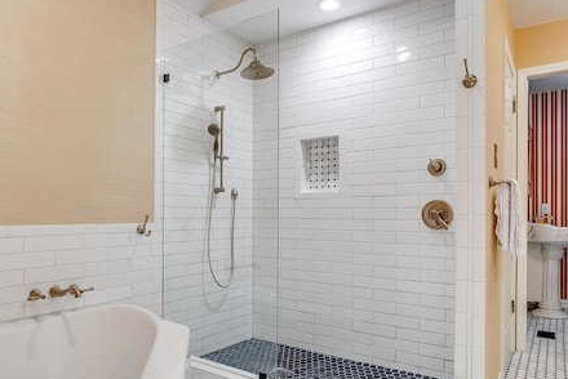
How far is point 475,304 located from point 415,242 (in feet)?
2.98

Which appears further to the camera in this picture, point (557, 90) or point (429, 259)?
point (557, 90)

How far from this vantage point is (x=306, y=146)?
3.39m

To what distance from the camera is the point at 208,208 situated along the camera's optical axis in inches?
110

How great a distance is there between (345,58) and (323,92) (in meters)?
0.29

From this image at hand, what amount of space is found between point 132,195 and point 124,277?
0.51 metres

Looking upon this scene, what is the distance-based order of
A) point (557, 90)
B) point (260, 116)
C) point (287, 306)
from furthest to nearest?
1. point (557, 90)
2. point (287, 306)
3. point (260, 116)

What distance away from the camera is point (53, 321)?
1.93m

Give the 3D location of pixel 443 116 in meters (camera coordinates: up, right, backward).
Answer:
(0.47, 1.04, -2.80)

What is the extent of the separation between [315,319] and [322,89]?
1.81 meters

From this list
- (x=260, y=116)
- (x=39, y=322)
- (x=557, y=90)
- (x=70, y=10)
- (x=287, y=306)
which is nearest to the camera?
(x=39, y=322)

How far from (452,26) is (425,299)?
1812 mm

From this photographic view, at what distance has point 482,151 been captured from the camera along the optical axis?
1990 millimetres

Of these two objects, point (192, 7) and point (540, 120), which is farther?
point (540, 120)

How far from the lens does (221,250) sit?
275 centimetres

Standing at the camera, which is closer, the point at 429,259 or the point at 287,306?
the point at 429,259

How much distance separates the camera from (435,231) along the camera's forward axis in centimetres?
279

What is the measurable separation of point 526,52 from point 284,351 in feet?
10.1

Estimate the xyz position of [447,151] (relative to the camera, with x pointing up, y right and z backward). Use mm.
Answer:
(242, 1063, -2779)

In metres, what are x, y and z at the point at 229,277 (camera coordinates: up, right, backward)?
(-0.60, -0.37, -2.72)

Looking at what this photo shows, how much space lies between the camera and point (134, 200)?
2510 mm

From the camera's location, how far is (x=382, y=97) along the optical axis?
9.96 ft

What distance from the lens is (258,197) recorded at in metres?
2.70
